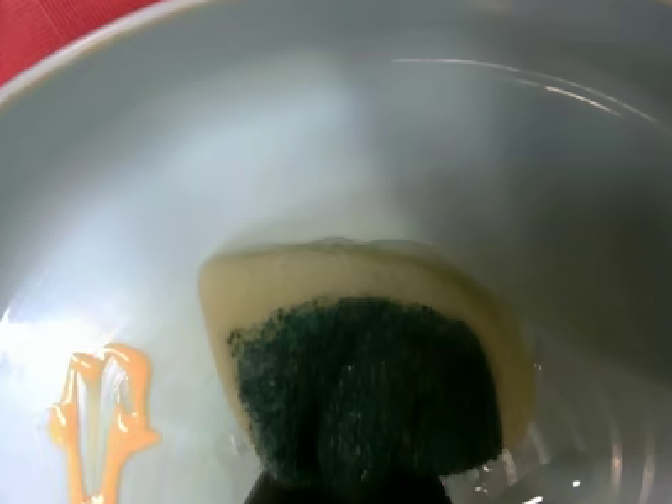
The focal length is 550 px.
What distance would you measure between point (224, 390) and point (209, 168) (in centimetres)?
3.7

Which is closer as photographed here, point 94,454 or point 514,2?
point 514,2

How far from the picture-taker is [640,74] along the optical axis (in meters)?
0.078

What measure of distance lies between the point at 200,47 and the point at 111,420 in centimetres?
6.3

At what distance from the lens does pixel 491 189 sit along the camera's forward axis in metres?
0.085

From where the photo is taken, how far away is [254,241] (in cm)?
8.8

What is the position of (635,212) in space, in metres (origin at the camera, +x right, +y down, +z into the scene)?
(0.049, -0.006, 0.088)

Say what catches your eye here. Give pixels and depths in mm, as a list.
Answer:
- sponge (368, 383): 86 mm

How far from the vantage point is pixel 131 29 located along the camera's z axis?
7.0 centimetres

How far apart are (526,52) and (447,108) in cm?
1.3

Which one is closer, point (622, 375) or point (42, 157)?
point (42, 157)

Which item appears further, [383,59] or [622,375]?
[622,375]

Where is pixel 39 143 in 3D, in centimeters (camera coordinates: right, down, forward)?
(-4.1, -1.5, 7.6)

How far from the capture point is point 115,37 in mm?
71

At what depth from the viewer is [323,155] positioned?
0.083m

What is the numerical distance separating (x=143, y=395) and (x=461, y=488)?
0.197 feet

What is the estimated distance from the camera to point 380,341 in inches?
3.39

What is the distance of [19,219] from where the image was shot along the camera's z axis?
0.080 m
